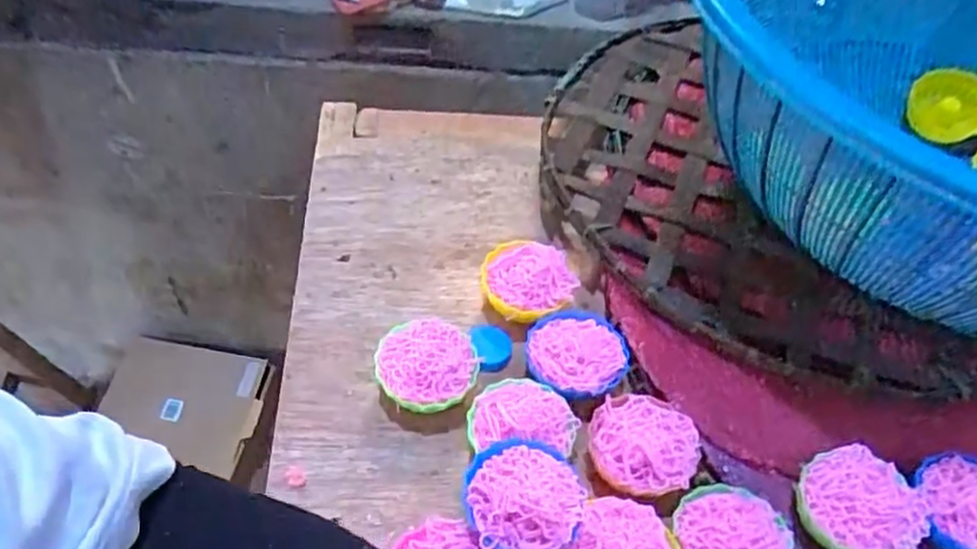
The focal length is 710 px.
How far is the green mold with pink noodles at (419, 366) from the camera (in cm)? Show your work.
Endpoints: (373, 364), (479, 364)
True size ≈ 6.5 cm
Size in pixels = 479 - 373 = 106 px
Distance from the camera = focal length * true size / size in pixels = 710 * 6.5 / 106 = 43.5 cm
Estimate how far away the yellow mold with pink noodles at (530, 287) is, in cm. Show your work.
Endpoints: (480, 282), (579, 282)
True size ≈ 6.7 cm
Size in pixels = 579 - 480 = 99 px
Distance from the camera = focal length * true size / size in pixels = 710 * 6.7 / 99 = 48.1 cm
